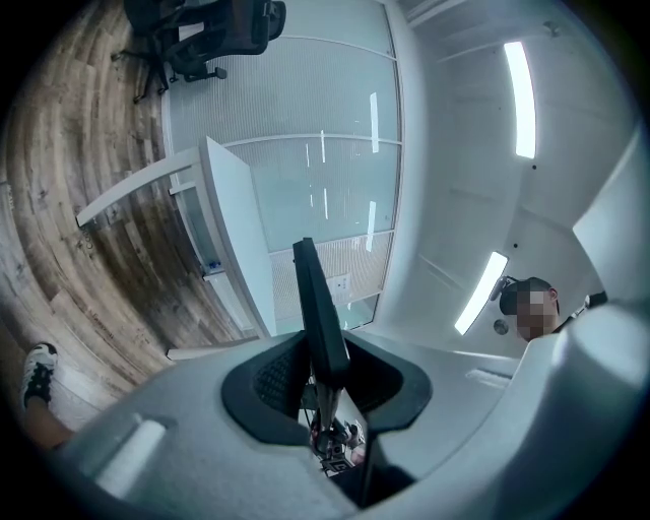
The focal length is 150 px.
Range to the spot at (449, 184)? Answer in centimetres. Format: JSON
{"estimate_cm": 185.4}
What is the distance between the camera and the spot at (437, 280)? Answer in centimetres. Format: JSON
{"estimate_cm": 225.3}
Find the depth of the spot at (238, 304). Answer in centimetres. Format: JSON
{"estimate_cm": 176.2}
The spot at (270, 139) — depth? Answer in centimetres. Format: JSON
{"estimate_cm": 109.7}
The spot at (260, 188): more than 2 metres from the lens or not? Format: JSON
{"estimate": false}
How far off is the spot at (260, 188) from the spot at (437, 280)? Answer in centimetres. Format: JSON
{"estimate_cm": 285.6}
